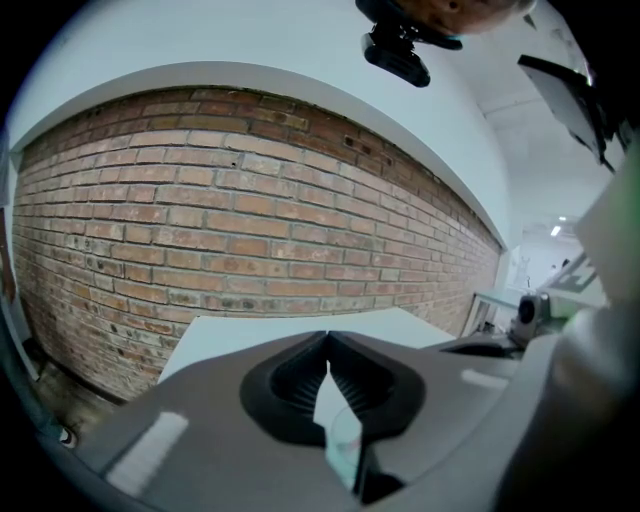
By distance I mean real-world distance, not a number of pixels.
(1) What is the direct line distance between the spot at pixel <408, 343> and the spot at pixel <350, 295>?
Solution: Approximately 24.5 cm.
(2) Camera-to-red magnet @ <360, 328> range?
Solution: I can't tell, because I don't see any red magnet.
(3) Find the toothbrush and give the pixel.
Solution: I can't find the toothbrush in this picture.
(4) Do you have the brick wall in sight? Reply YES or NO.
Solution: YES.
